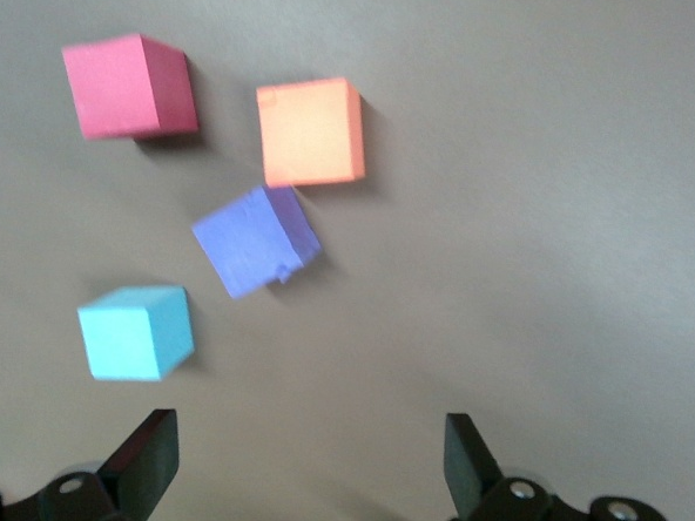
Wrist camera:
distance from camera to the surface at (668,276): 0.340 m
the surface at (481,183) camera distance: 0.343 m
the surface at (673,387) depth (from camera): 0.359 m
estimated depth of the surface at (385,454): 0.409 m
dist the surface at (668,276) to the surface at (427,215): 0.184 m
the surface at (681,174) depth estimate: 0.323 m
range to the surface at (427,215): 0.355 m
